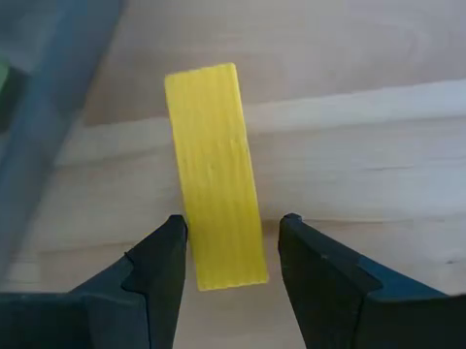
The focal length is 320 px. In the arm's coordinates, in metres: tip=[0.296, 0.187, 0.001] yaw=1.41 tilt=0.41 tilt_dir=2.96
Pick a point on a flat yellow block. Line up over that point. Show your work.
Flat yellow block: at (215, 174)
Going straight down, the gripper lands at: (227, 231)
Error right in the image ≈ -0.005 m
Error up in the image ≈ 0.019 m
Image right, in the arm's axes = (cos(yaw), sin(yaw)) = (cos(1.41), sin(1.41)) = (0.160, 0.987)
Image up, in the arm's axes = (-sin(yaw), cos(yaw)) = (-0.987, 0.160)
Move = error right * image right + error up * image up = -0.005 * (0.160, 0.987) + 0.019 * (-0.987, 0.160) = (-0.020, -0.002) m
Goal = tip + move = (0.296, 0.187) + (-0.020, -0.002) = (0.276, 0.185) m
Length of the move = sqrt((-0.020)^2 + (-0.002)^2) = 0.02010 m
Lined up already (within 0.02 m)? 0.02010 >= 0.02, so no
